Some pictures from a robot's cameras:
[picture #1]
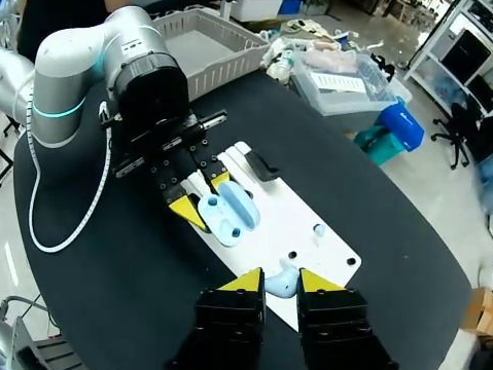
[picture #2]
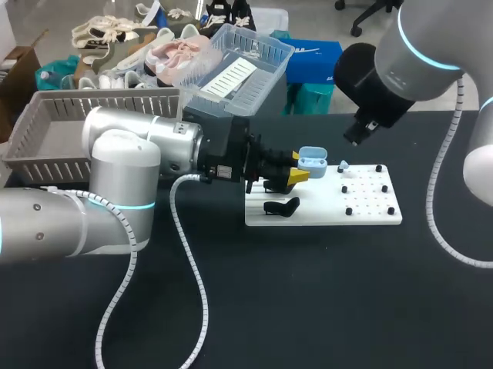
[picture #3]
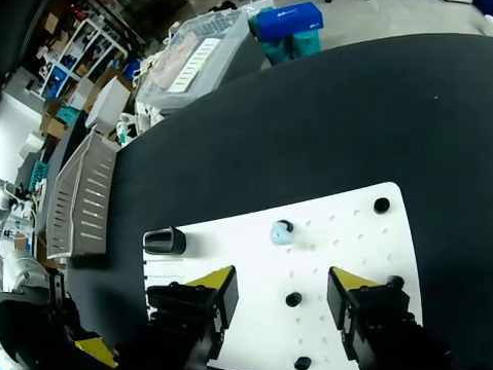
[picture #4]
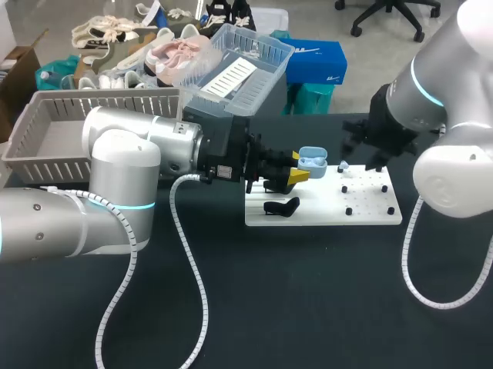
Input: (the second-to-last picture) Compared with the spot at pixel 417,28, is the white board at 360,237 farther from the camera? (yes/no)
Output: No.
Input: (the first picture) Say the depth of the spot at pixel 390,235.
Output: 33.9 cm.
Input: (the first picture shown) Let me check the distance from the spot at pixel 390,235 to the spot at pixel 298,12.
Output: 333.8 cm.
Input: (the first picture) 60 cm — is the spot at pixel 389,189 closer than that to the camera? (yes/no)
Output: Yes.
